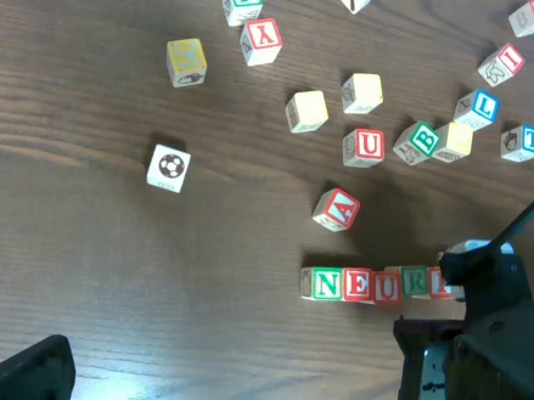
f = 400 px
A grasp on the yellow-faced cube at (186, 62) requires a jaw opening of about 1.3 inches.
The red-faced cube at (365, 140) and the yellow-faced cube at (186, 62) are 7.3 inches apart.
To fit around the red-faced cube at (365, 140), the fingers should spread 1.5 inches.
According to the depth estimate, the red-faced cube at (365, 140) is 15.3 inches from the camera.
